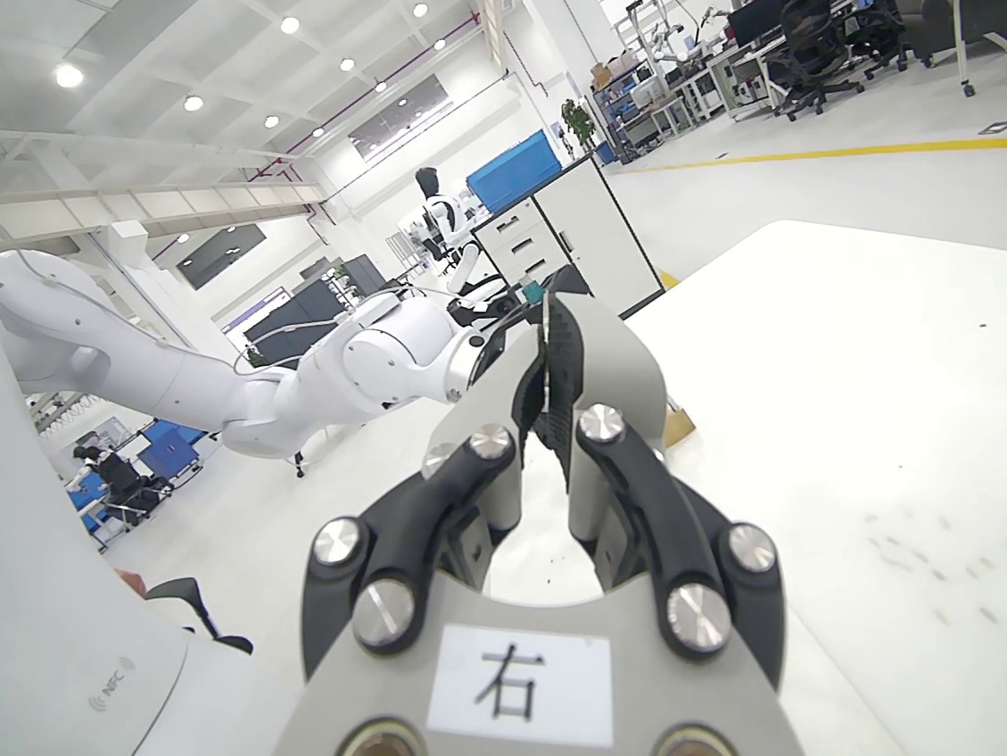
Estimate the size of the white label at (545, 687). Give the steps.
True size ≈ 2.2 cm
Endpoints: (435, 678), (611, 693)
Size in the image = √((611 − 435)² + (693 − 678)²) = 177 px
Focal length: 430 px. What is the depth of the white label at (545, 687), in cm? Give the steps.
Distance = focal length × true size / size in the image = 430 × 2.2 / 177 = 5.3 cm
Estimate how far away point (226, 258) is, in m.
5.94
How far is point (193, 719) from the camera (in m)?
0.28
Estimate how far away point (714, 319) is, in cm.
57.7
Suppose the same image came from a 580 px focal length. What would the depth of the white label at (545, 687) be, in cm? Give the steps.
Distance = focal length × true size / size in the image = 580 × 2.2 / 177 = 7.2 cm
